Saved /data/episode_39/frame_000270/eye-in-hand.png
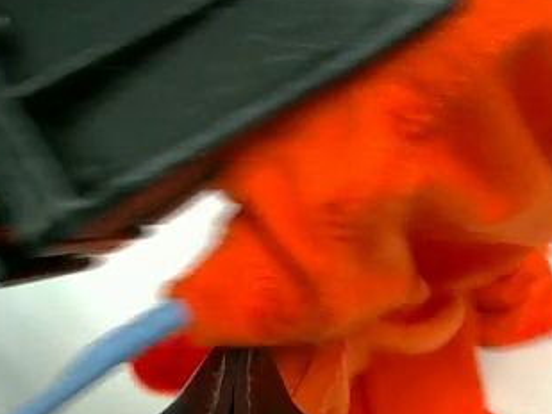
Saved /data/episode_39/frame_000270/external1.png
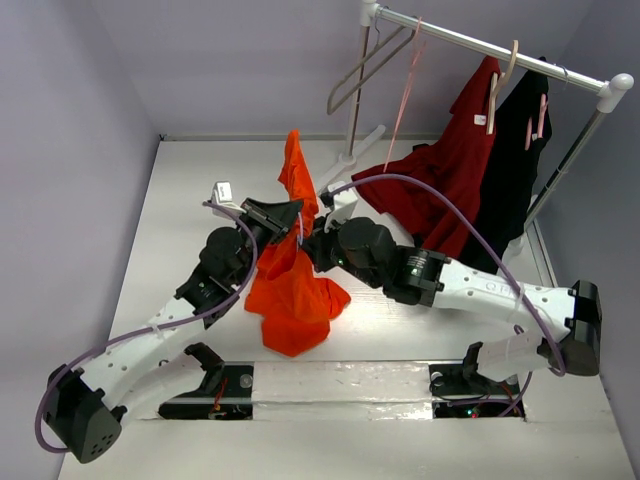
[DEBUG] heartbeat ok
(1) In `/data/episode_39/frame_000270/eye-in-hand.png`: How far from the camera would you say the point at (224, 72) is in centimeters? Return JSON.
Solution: {"result_cm": 12.5}
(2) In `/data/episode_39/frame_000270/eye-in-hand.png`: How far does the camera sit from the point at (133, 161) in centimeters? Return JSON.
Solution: {"result_cm": 12.2}
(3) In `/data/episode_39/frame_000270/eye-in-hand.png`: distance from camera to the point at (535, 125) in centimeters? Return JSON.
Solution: {"result_cm": 14.4}
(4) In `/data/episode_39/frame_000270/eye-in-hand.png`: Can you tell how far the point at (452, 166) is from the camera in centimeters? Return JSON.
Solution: {"result_cm": 13.8}
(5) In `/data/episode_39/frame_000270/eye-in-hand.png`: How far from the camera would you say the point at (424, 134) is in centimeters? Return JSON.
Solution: {"result_cm": 13.2}
